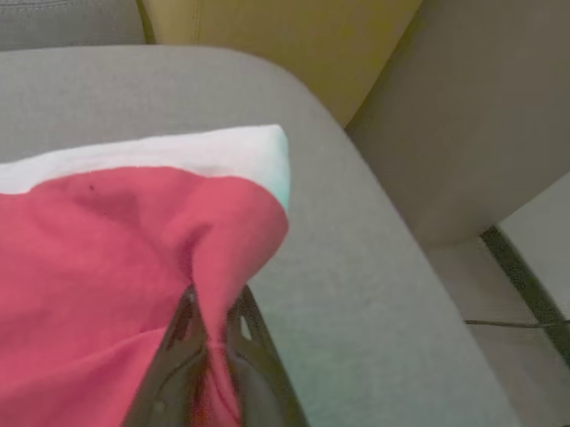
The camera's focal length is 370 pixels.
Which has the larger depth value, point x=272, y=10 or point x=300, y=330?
point x=272, y=10
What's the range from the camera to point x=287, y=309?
173 millimeters
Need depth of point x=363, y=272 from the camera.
203 millimeters
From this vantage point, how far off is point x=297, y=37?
442 millimeters
